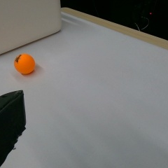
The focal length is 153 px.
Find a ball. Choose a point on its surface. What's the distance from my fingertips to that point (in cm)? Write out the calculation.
Where the fingertips would meet: pixel (95, 92), depth ≈ 11.2 cm
Ball: pixel (24, 63), depth ≈ 29.2 cm
Forward = object depth − fingertip depth = 29.2 − 11.2 = 18.0 cm
Right of the fingertips ≈ -12.4 cm
Down from the fingertips ≈ -4.6 cm
Distance = √(forward² + right² + down²) = √(18.0² + (-12.4)² + (-4.6)²) = 22.3 cm
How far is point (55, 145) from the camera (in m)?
0.200
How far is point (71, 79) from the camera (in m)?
0.298
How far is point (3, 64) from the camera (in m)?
0.341
